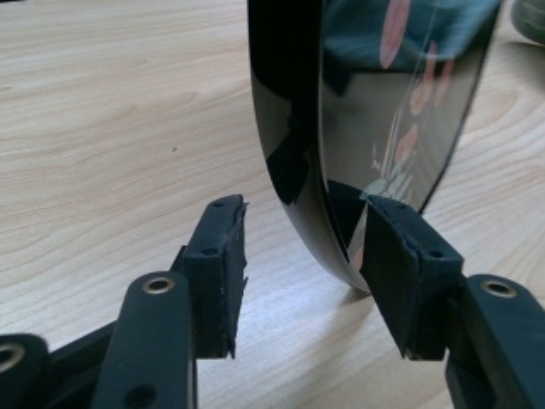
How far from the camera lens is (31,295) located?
15.1 centimetres

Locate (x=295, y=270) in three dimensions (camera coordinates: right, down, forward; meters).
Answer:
(0.010, 0.030, 0.167)

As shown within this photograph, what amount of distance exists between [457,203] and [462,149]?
0.175 ft

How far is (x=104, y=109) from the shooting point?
243mm

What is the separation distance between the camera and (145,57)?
0.297 meters

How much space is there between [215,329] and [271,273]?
0.090 meters

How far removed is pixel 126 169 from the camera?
0.205 m

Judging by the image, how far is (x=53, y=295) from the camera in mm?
152

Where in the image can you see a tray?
(387, 113)

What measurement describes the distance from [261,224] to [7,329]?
11.3 centimetres

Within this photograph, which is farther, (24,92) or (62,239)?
(24,92)

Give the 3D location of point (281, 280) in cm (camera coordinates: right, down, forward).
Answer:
(0.4, 3.3, 16.3)

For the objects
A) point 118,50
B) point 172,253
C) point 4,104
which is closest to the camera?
point 172,253

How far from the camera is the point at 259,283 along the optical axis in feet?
0.530

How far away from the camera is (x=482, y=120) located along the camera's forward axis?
0.263m

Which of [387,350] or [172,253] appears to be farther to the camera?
[172,253]

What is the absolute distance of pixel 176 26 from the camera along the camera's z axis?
0.343m

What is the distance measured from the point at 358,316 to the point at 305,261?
34mm
